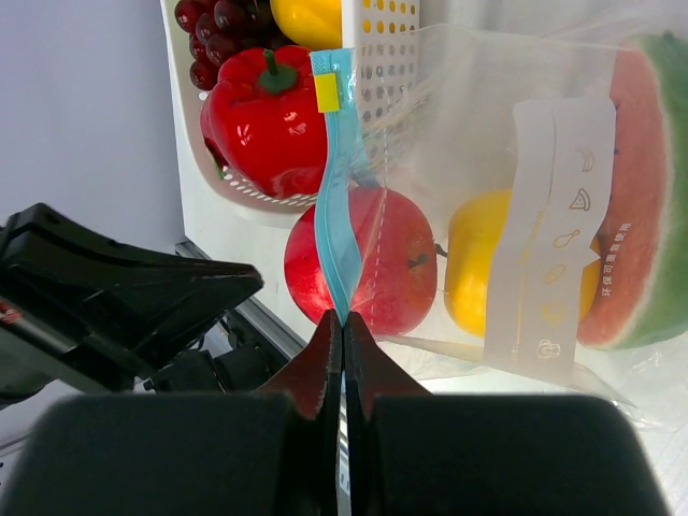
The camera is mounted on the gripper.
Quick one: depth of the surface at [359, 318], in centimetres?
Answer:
13.1 cm
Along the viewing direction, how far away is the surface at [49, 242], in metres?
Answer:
0.202 m
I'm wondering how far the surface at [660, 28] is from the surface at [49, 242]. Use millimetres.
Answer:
300 mm
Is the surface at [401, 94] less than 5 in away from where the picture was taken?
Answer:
no
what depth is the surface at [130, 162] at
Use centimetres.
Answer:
65.4 cm
